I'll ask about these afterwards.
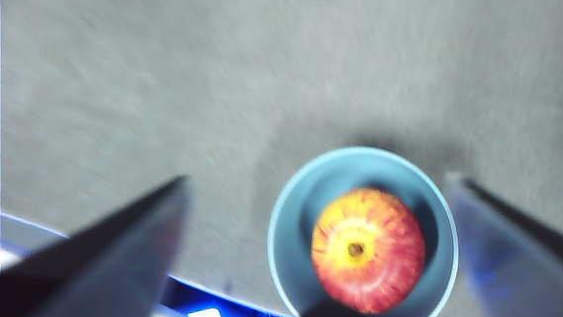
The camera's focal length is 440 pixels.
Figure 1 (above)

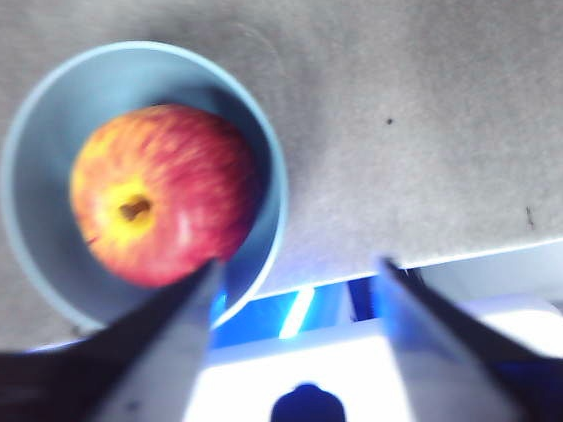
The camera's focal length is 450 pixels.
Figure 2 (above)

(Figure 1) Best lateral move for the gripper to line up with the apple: right.
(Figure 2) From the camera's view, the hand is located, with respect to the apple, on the right.
